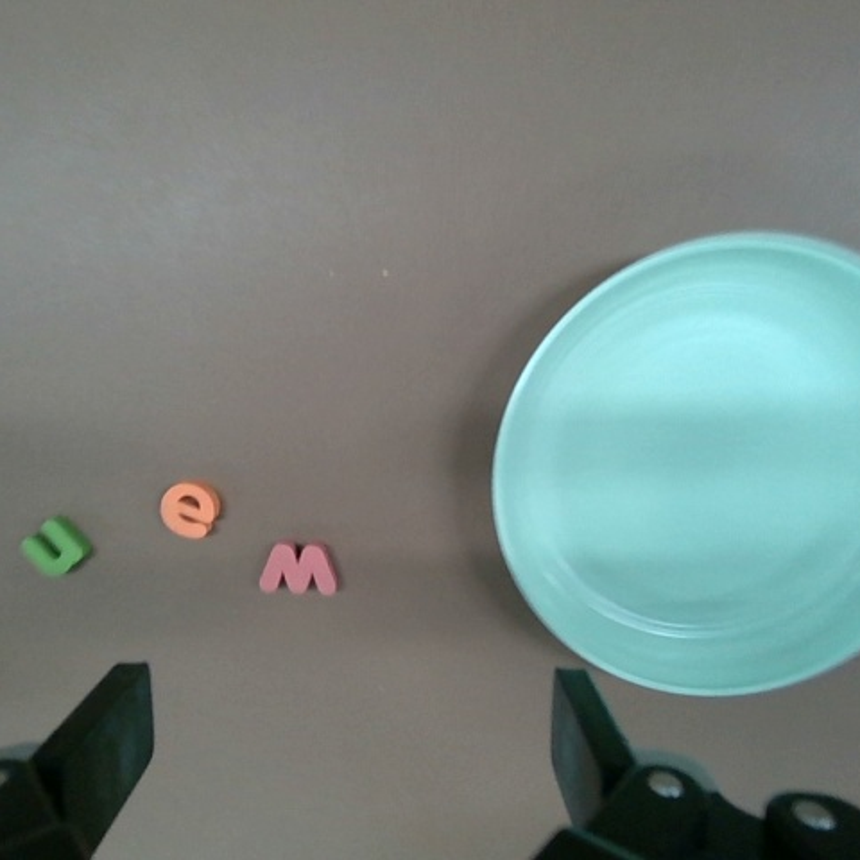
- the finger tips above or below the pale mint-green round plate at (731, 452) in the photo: below
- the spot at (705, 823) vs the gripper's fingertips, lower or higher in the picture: lower
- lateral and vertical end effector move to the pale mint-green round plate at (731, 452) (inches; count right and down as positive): [+6.2, -1.3]
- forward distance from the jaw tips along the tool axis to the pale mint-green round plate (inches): 5.8
